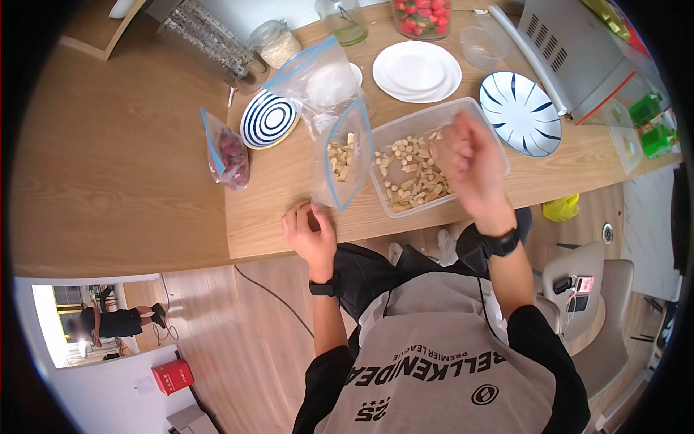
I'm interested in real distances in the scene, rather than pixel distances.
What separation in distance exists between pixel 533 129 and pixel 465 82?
177 millimetres

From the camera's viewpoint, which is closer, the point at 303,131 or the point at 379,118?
the point at 379,118

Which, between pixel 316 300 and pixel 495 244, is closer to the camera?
pixel 495 244

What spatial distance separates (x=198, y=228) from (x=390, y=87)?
1.719ft

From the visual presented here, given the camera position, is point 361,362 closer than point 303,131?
Yes

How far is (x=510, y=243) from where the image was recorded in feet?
0.749

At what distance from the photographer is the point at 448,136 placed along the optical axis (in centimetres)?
22.5

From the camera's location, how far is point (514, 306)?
0.281 meters

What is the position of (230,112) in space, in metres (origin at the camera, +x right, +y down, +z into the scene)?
(-0.363, -0.324, 0.557)

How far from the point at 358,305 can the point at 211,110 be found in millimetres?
708

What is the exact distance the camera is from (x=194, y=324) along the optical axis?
1691 mm

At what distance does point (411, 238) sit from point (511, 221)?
0.978 metres

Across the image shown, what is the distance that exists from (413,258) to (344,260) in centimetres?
21.1

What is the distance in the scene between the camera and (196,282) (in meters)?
1.699

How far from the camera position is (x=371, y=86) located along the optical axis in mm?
421

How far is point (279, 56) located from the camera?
1.461 ft

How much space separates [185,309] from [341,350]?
89.78 inches

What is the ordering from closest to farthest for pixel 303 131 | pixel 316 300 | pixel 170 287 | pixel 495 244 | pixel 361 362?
1. pixel 495 244
2. pixel 361 362
3. pixel 316 300
4. pixel 303 131
5. pixel 170 287

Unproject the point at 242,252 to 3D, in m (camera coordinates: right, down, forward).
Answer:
(-0.259, 0.083, 0.495)

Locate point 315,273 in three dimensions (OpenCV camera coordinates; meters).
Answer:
(-0.062, 0.104, 0.408)

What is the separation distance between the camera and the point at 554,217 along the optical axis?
855 mm

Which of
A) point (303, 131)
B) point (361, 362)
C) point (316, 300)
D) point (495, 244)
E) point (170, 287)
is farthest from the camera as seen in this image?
point (170, 287)

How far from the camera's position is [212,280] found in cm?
161.6
